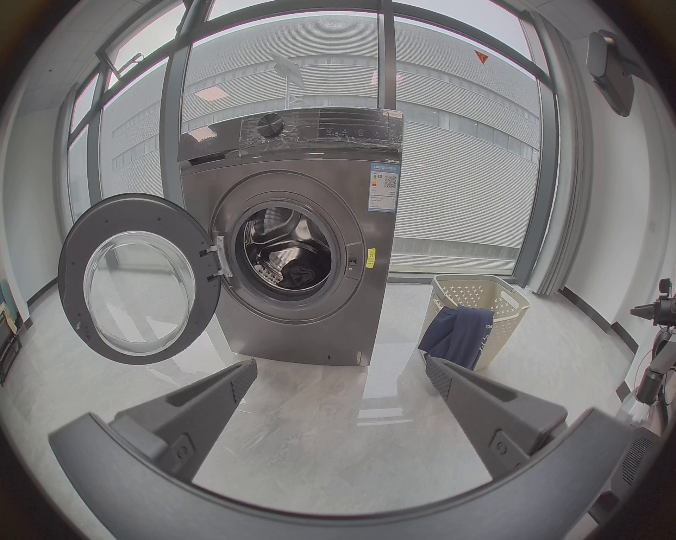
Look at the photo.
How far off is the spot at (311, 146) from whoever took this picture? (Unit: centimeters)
35.0 centimeters, roughly.
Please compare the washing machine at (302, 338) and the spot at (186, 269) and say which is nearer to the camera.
Going with the spot at (186, 269).
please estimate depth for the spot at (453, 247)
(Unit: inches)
About 50.6 inches from the camera.
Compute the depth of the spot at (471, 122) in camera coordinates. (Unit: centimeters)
Depth: 86.7 centimeters.
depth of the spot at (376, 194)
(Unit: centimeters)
Depth: 39.8 centimeters.
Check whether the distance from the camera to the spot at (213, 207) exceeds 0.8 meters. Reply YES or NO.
NO
